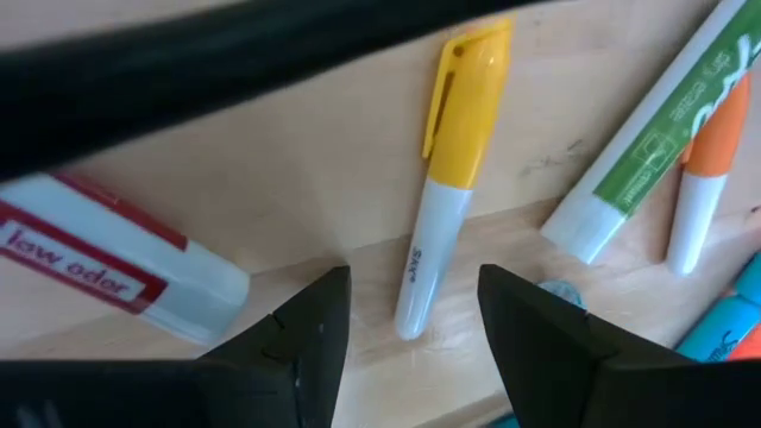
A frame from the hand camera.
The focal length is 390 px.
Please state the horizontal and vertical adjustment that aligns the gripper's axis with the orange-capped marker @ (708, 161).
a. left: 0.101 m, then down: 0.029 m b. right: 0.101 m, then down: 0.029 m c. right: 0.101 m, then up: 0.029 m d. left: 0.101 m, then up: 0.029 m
c
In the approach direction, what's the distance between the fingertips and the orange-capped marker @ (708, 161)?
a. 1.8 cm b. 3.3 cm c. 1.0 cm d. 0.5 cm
b
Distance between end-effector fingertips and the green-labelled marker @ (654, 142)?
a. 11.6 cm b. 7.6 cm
b
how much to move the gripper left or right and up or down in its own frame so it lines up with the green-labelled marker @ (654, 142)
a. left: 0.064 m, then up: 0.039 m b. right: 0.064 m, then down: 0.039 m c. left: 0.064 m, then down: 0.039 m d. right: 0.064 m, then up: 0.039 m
d
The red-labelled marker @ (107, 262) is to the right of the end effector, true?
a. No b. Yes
a
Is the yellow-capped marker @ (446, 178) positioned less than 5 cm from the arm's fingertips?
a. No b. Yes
b
